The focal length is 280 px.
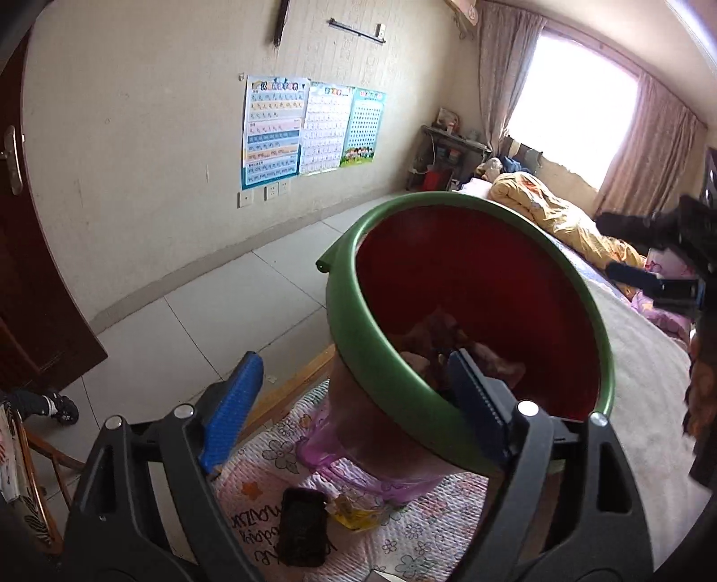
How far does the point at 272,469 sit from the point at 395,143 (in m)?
2.397

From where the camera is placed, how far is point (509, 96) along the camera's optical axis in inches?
74.71

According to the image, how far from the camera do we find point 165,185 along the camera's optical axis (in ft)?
2.957

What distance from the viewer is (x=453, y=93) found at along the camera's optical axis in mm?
2299

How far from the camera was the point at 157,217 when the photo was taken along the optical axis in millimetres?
944

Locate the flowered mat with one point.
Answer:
(403, 546)

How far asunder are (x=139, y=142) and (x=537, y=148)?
3.056m

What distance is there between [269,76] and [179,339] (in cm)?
123.4

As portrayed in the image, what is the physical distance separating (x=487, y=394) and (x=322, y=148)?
1721 millimetres

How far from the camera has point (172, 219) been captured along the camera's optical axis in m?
1.018

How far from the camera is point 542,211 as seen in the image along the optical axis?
1.422m

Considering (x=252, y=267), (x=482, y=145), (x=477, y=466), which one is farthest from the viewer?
(x=482, y=145)

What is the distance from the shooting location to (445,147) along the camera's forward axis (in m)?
2.538

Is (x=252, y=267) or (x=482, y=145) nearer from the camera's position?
(x=252, y=267)

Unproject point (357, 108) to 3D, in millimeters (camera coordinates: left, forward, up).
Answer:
(-10, 1558, 1142)

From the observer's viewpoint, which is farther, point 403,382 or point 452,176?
point 452,176

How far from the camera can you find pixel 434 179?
2.595 m

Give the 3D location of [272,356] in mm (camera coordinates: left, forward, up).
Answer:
(328, 1012, -294)

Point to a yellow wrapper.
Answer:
(354, 511)
